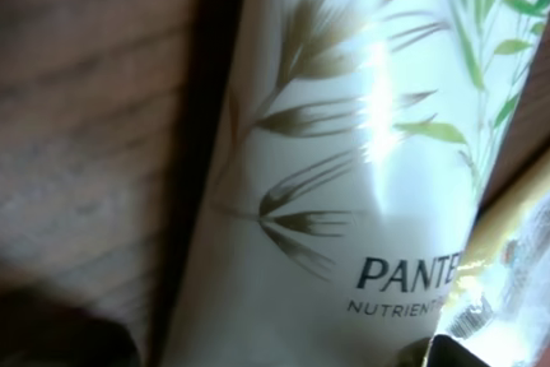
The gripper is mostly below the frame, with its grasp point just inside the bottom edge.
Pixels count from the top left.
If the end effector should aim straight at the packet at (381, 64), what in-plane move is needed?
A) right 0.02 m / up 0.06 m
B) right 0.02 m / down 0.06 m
A)
